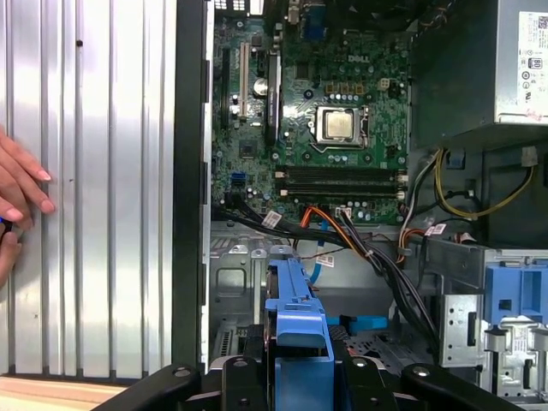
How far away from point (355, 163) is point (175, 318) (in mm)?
279

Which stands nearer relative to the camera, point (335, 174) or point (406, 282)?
point (406, 282)

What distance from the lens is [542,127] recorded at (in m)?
0.290

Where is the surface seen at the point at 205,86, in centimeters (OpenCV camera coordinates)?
(-5.0, -9.2, 25.2)

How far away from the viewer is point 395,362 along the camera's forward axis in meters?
0.373

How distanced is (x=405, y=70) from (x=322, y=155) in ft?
0.493

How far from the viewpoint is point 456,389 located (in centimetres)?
9.5

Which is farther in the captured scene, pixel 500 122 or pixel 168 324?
pixel 168 324

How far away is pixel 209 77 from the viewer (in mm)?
255

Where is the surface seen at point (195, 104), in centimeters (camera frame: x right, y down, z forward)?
(-5.6, -7.7, 24.8)

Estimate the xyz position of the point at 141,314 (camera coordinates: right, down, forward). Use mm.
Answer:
(-162, 129, 419)

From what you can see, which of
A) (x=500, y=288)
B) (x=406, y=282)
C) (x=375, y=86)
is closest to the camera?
(x=500, y=288)

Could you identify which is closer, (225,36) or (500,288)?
(500,288)

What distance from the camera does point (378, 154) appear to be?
1.381 feet

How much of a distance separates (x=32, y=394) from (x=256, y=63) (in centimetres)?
47.4

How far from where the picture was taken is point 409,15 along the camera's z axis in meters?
0.344

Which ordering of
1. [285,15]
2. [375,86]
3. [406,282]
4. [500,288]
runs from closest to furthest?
1. [500,288]
2. [406,282]
3. [285,15]
4. [375,86]

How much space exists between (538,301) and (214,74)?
1.285 ft

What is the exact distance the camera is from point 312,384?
0.381 feet

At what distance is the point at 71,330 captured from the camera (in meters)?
0.417

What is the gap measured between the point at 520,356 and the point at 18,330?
1.771 ft

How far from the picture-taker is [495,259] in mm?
281

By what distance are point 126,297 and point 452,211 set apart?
0.405 m
